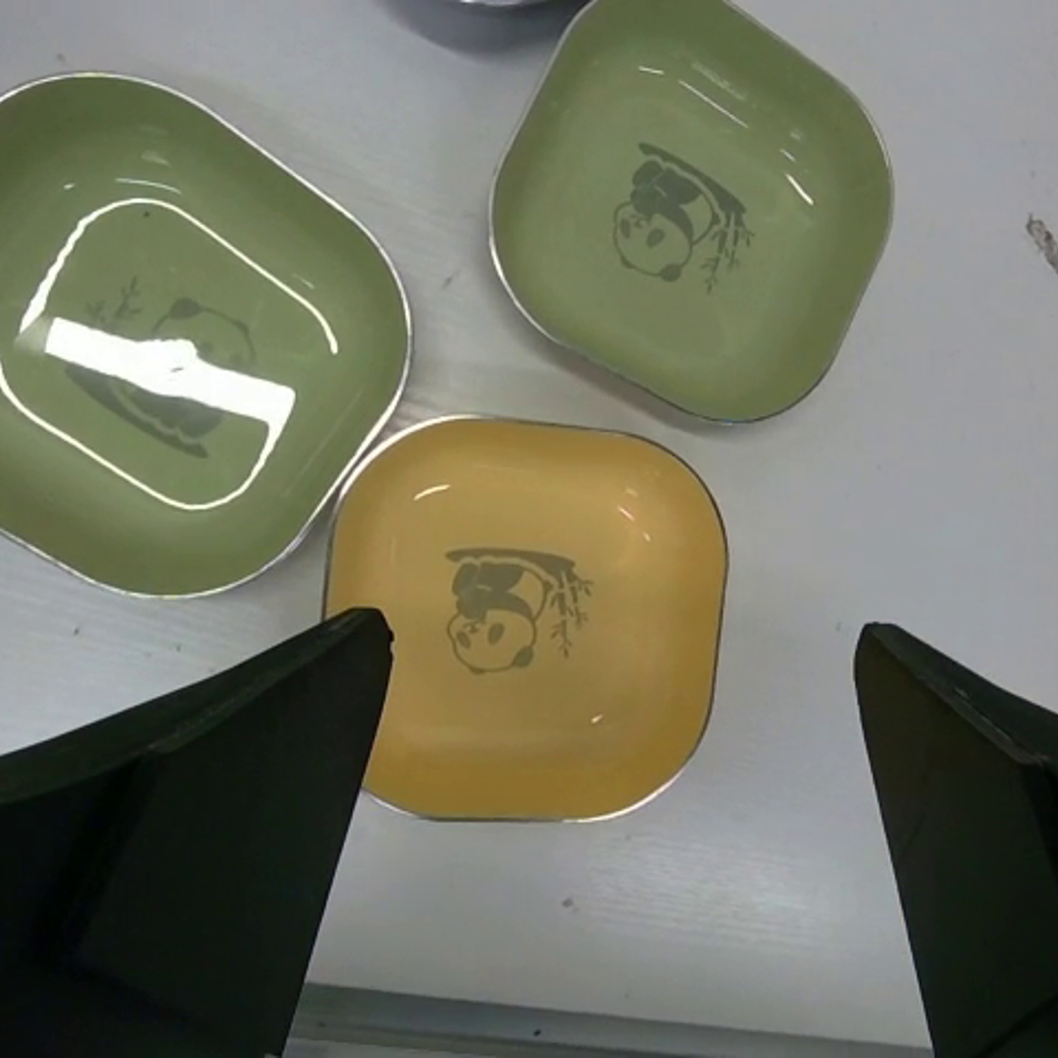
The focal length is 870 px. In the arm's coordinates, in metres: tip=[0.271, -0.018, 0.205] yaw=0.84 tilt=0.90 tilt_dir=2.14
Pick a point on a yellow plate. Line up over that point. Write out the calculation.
Yellow plate: pixel (525, 616)
Spot straight below the gripper: (478, 567)
Gap right in the picture ~ 0.019 m
Gap up in the picture ~ -0.019 m
Picture right, in the arm's axes = (cos(yaw), sin(yaw)) = (cos(0.84), sin(0.84)) = (0.667, 0.745)
Picture up, in the arm's axes = (-sin(yaw), cos(yaw)) = (-0.745, 0.667)
Move = gap right * picture right + gap up * picture up = 0.019 * (0.667, 0.745) + (-0.019) * (-0.745, 0.667) = (0.027, 0.001) m
Target = tip + move = (0.271, -0.018) + (0.027, 0.001) = (0.298, -0.017) m
Length of the move = sqrt(0.027**2 + 0.001**2) = 0.027 m
Lined up already (within 0.02 m)? 0.027 >= 0.02, so no
